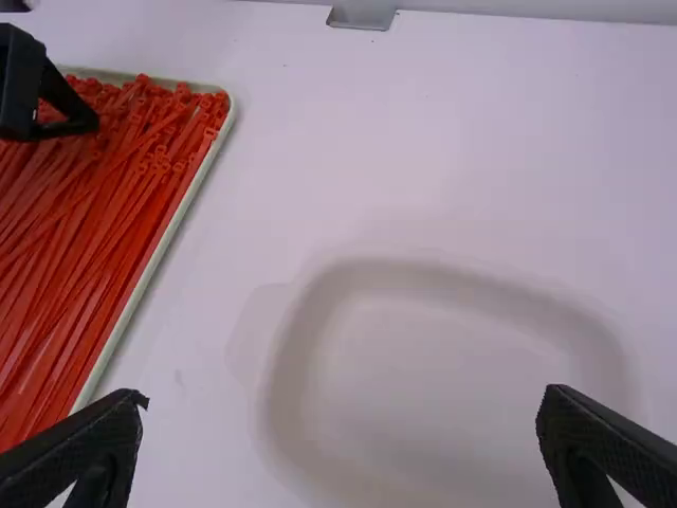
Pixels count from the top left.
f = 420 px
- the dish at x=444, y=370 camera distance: 251 millimeters.
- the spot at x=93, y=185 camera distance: 337 millimeters.
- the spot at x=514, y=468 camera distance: 223 millimeters.
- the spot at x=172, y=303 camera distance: 302 millimeters.
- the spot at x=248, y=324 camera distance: 286 millimeters.
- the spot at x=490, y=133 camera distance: 320 millimeters.
